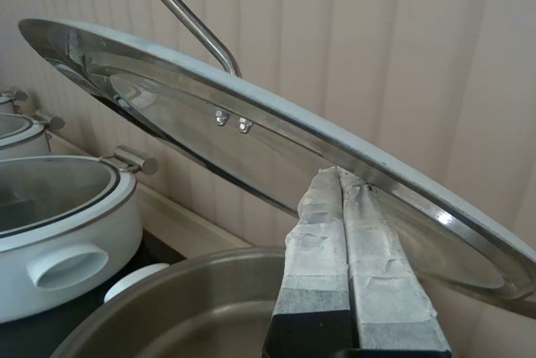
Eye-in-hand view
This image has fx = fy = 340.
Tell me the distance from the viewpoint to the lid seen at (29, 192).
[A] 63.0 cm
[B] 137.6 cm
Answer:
[A] 63.0 cm
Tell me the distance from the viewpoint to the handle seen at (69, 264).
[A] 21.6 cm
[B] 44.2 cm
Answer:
[B] 44.2 cm
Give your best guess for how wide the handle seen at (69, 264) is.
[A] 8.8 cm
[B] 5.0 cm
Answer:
[B] 5.0 cm
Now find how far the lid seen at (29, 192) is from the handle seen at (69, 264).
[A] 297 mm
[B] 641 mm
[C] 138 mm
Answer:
[A] 297 mm
